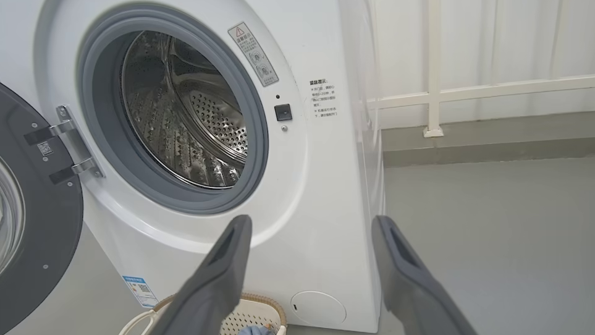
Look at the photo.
(1) Give the 3D distance separating the surface at (469, 75) and the white railing at (524, 83). Measure in inches.
Solution: About 6.4 in
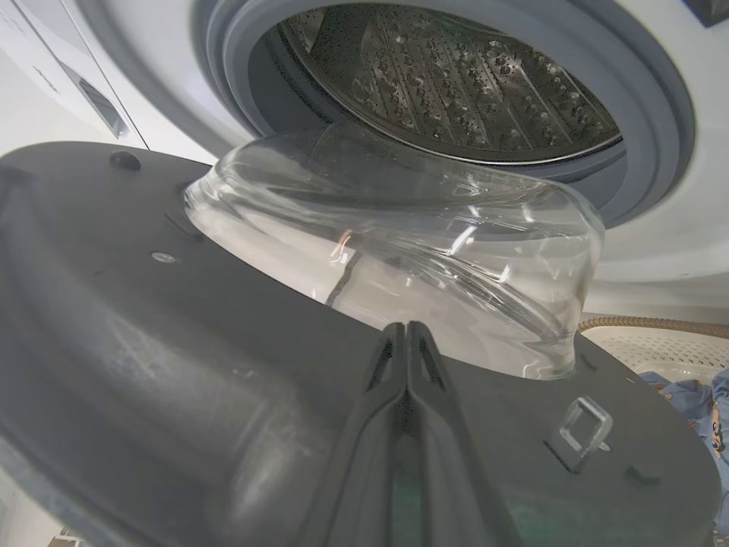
(2) Give the 3D distance separating the surface at (670, 74) and the surface at (575, 52). Measure in inches.
Solution: About 1.4 in
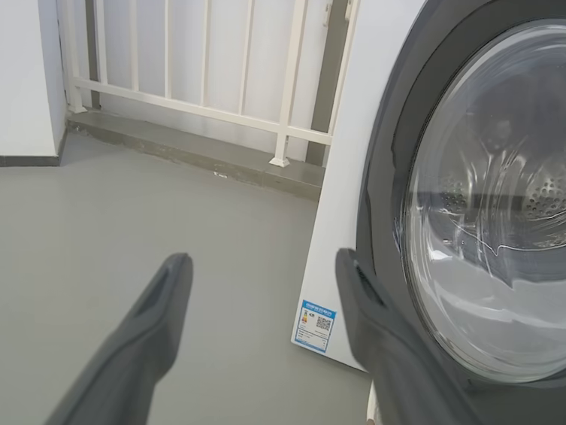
(3) Give the 3D distance separating the blue label at (314, 325) and the white railing at (244, 47). Measure in inches.
Solution: About 39.9 in
